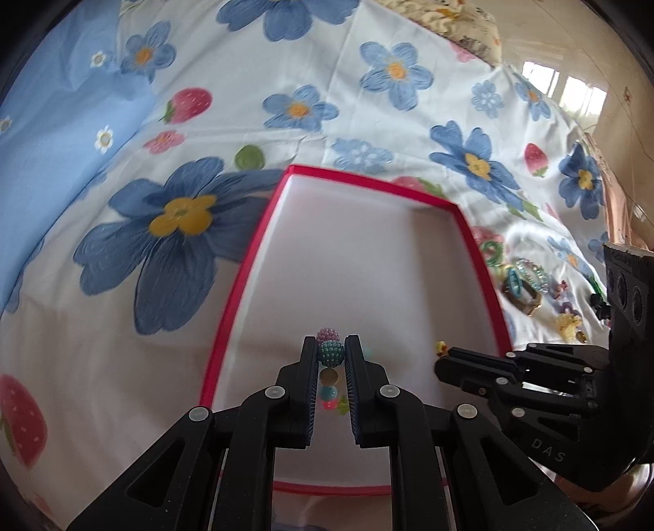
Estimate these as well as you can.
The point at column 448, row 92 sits 42.2cm from the camera.
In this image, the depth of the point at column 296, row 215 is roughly 24.8cm.
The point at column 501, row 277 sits 27.5cm from the camera.
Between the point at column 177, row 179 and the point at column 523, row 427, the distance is 42.5cm.
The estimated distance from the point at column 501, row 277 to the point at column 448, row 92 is 46.3cm.
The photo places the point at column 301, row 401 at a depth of 7.4cm.
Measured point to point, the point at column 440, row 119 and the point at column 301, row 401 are 62.0cm apart.
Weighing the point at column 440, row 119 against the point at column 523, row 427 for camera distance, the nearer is the point at column 523, row 427.
